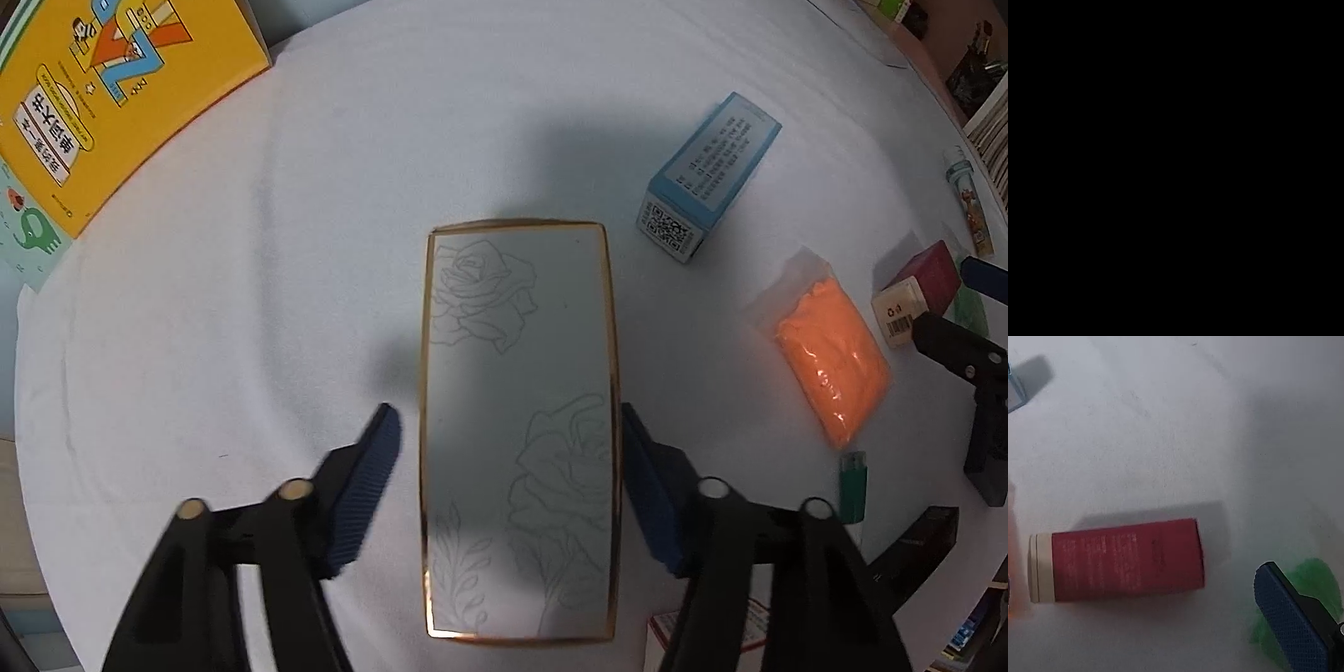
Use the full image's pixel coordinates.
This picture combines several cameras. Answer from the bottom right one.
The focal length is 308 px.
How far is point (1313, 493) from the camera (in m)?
0.14
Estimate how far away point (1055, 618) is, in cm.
12.9
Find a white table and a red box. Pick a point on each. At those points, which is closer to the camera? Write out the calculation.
White table: at (1178, 357), depth ≈ 17.9 cm
Red box: at (1123, 561), depth ≈ 11.0 cm
Compare the depths: 11.0 < 17.9
Closer to the camera: red box
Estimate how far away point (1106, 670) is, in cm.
11.9
